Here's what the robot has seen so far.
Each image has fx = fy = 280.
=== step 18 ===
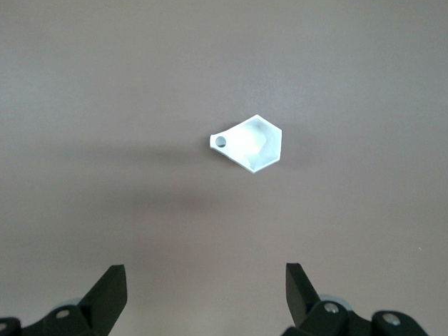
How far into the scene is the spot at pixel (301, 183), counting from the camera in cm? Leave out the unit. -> 53.0
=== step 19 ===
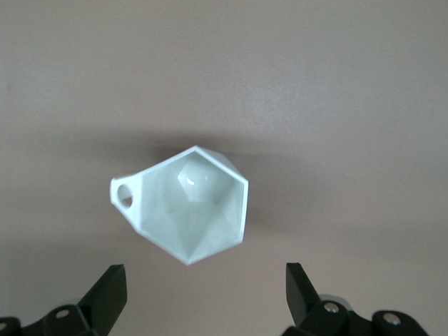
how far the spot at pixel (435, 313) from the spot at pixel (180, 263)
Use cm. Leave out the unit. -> 29.9
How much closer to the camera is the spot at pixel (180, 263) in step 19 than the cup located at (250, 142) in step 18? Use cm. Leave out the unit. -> 17.9
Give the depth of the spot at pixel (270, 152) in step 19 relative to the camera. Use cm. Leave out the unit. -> 29.3
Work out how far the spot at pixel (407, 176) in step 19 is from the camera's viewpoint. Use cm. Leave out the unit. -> 29.1
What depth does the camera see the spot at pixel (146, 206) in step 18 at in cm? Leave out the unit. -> 54.8
